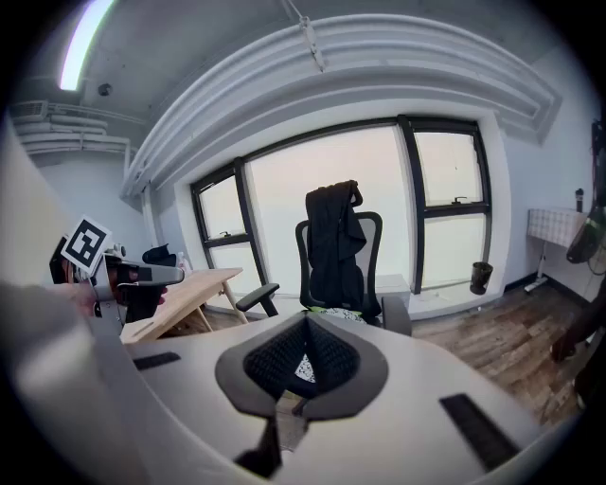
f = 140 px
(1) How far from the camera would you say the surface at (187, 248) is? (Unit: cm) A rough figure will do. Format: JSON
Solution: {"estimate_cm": 155}
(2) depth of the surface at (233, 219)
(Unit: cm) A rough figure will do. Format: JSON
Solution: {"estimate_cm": 162}
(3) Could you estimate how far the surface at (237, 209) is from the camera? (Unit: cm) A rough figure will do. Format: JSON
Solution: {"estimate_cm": 157}
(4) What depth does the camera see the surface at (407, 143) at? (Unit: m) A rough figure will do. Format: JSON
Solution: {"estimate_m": 0.90}
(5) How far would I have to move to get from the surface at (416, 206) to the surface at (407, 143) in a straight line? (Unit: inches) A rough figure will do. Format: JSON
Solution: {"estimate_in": 21}
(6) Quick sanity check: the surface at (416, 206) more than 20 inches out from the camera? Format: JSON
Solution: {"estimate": true}
